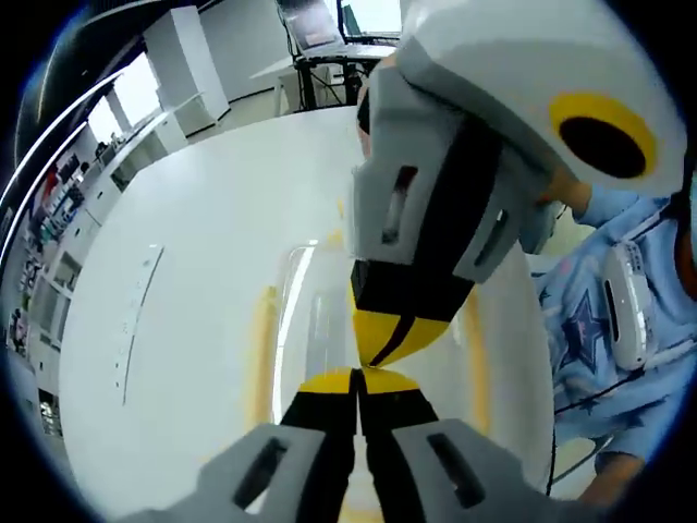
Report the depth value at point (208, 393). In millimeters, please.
181 millimeters

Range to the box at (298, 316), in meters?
0.225 meters

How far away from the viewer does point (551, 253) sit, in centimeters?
42.8 centimeters

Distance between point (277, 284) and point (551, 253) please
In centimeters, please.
62.2 centimeters

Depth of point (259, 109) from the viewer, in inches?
106.4 inches

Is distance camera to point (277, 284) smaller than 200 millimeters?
Nope

